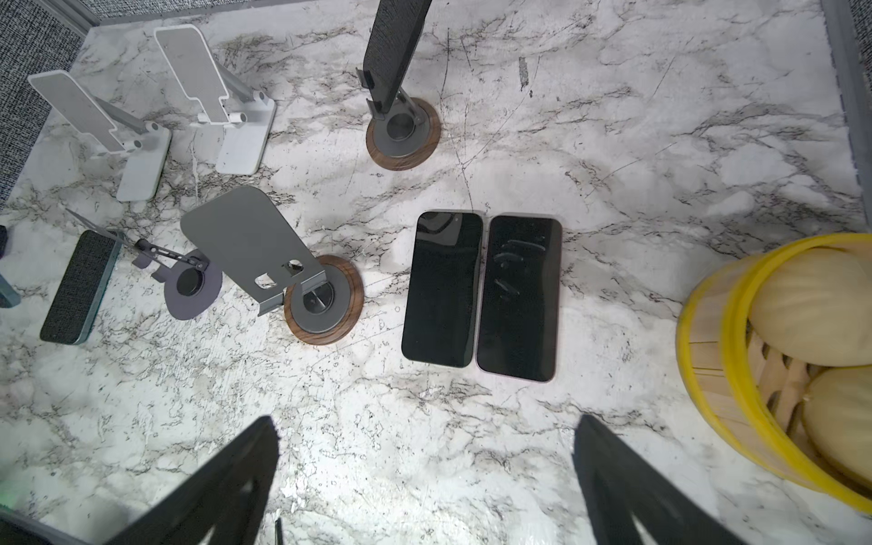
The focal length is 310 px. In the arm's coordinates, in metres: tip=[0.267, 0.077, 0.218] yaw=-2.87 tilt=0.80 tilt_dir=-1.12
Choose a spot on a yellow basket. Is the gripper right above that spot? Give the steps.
Yellow basket: at (715, 339)
Where the gripper would land: (467, 395)
Gap right in the picture ≈ 0.184 m
Gap up in the picture ≈ 0.041 m
Picture right, in the arm's axes = (cos(yaw), sin(yaw)) = (cos(-2.87), sin(-2.87)) = (-0.963, -0.268)
Picture up, in the arm's axes = (-sin(yaw), cos(yaw)) = (0.268, -0.963)
Move = gap right * picture right + gap up * picture up = 0.184 * (-0.963, -0.268) + 0.041 * (0.268, -0.963) = (-0.166, -0.089) m
Goal = tip + move = (0.267, 0.077) + (-0.166, -0.089) = (0.101, -0.012) m
Distance to move = sqrt((-0.166)^2 + (-0.089)^2) = 0.188 m
Lined up (within 0.02 m)? 0.188 >= 0.02, so no
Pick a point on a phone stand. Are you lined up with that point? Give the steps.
Phone stand: at (204, 78)
Where the gripper would land: (467, 395)
Gap right in the picture ≈ -0.287 m
Gap up in the picture ≈ 0.321 m
Picture right, in the arm's axes = (cos(yaw), sin(yaw)) = (cos(-2.87), sin(-2.87)) = (-0.963, -0.268)
Picture up, in the arm's axes = (-sin(yaw), cos(yaw)) = (0.268, -0.963)
Move = gap right * picture right + gap up * picture up = -0.287 * (-0.963, -0.268) + 0.321 * (0.268, -0.963) = (0.362, -0.232) m
Goal = tip + move = (0.267, 0.077) + (0.362, -0.232) = (0.629, -0.155) m
Distance to move = sqrt(0.362^2 + (-0.232)^2) = 0.430 m
Lined up (within 0.02 m)? 0.430 >= 0.02, so no
